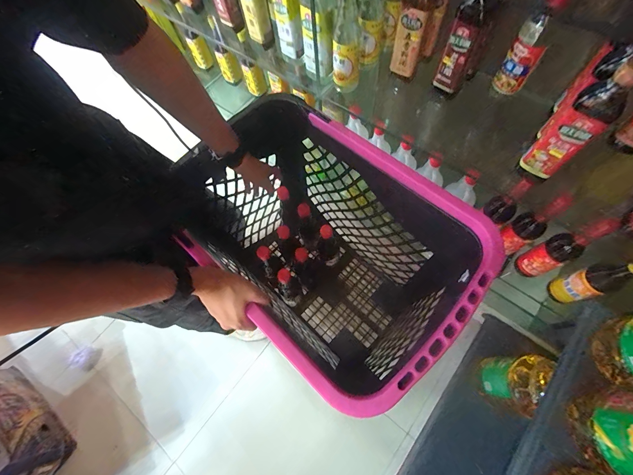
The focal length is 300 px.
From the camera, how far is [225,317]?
0.451 meters

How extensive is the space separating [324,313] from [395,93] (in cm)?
66.9

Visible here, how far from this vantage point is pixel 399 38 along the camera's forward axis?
0.654 meters

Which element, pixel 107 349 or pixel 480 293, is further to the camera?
pixel 107 349

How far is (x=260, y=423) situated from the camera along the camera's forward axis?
1224 mm

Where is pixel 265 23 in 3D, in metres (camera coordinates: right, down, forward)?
(-0.132, -0.556, 0.769)

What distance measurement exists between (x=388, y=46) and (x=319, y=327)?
79.2 cm

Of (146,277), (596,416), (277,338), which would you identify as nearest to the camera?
(146,277)

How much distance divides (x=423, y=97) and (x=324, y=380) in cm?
76.3

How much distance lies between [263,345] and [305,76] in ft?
3.722

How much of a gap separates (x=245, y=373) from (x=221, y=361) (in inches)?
4.75

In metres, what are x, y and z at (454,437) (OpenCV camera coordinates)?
(0.457, 0.664, 0.984)

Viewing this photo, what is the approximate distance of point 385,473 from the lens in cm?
106.7

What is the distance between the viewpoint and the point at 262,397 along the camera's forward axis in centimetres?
127.8

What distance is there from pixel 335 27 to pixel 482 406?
1.162 meters

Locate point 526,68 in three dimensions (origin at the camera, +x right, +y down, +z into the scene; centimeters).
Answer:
(43.0, -34.6, 60.7)

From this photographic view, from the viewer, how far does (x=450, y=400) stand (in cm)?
104.3

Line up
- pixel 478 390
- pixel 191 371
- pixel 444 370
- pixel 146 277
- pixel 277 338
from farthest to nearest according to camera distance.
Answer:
1. pixel 191 371
2. pixel 444 370
3. pixel 478 390
4. pixel 277 338
5. pixel 146 277

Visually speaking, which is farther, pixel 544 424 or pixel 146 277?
pixel 544 424

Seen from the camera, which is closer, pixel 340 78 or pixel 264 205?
pixel 340 78

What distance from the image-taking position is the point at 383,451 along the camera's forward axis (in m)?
1.103

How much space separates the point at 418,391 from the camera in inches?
44.33

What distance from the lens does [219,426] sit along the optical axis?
1190 mm
